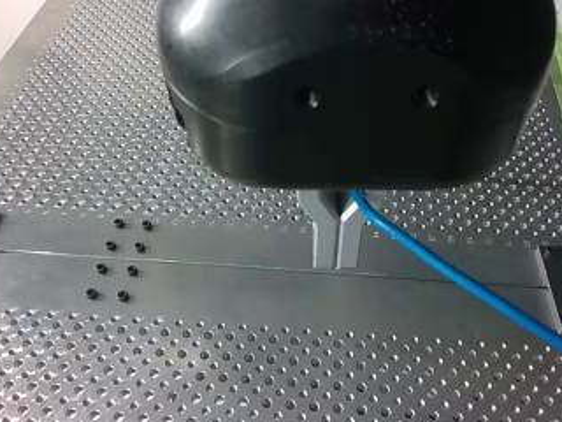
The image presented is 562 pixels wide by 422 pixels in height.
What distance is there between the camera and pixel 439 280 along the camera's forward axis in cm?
53.3

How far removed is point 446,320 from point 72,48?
660mm

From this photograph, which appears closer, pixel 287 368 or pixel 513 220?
pixel 287 368

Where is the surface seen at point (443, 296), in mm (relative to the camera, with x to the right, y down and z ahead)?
(160, 84, 519)

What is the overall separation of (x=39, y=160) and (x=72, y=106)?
106mm

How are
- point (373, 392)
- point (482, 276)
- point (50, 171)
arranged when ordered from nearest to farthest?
1. point (373, 392)
2. point (482, 276)
3. point (50, 171)

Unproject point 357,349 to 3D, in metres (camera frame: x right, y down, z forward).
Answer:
(0.070, 0.126, 0.480)

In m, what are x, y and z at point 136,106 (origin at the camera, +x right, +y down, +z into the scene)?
(-0.192, -0.138, 0.721)

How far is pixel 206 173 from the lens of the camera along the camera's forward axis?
636 mm

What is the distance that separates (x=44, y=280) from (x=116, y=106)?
28.0 centimetres

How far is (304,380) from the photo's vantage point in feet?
1.510

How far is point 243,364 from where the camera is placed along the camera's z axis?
1.544 ft

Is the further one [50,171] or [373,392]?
[50,171]

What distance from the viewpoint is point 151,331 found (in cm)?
49.4

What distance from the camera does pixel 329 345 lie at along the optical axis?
48.3 centimetres

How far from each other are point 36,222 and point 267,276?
0.259m

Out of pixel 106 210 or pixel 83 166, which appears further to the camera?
pixel 83 166

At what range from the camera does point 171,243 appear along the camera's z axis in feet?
1.851

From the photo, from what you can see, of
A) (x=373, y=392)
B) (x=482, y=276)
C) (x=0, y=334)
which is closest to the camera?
(x=373, y=392)

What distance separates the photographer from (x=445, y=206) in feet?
1.966

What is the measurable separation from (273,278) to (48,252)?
9.17 inches

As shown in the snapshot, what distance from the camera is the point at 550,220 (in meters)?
0.586

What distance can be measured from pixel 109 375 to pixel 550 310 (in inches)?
16.29
